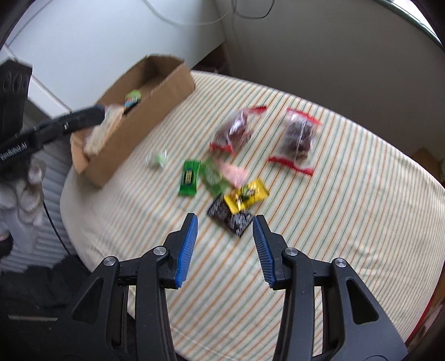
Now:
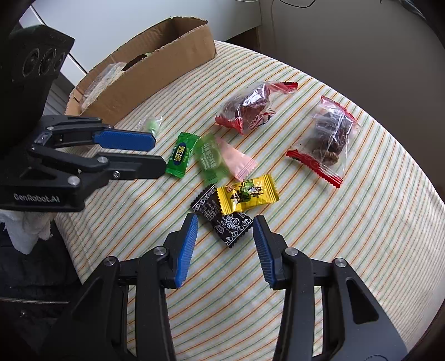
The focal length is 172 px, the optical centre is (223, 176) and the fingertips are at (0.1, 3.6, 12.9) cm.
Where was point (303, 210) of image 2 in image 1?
[290, 197]
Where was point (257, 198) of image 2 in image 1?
[254, 196]
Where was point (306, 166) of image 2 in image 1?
[285, 166]
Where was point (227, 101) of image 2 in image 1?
[216, 130]
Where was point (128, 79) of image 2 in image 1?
[129, 123]
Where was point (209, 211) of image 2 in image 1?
[221, 213]
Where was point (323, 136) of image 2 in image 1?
[292, 142]
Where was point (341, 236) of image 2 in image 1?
[323, 210]
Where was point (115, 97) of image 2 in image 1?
[121, 140]
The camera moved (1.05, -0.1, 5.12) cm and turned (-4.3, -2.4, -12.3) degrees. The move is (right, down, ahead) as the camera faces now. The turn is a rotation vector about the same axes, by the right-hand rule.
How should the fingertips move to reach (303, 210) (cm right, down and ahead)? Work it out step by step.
Same point in image 1: (290, 197)
Lens distortion: too large to triangulate
Depth ≈ 12.6 cm
Right of the camera ≈ 6.5 cm
Down from the camera ≈ 2.8 cm
Offset = (right, down, depth) - fingertips = (6.5, 2.8, 12.6) - (0.1, 3.6, 12.9) = (6.4, -0.8, -0.3) cm
Between the fingers? no
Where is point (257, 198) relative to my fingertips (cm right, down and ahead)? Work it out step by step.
Same point in image 1: (254, 196)
Lens distortion: small
With the camera's turn undone = (254, 196) rotated by (4.3, 2.4, 12.3) degrees = (258, 190)
Parallax in y = 190 - 198 = -8 px, too small to triangulate
Depth ≈ 12.9 cm
Right of the camera ≈ 2.7 cm
Down from the camera ≈ 1.7 cm
Offset = (right, down, depth) - fingertips = (2.7, 1.7, 12.9) - (0.1, 3.6, 12.9) = (2.6, -1.9, 0.0) cm
Between the fingers? no
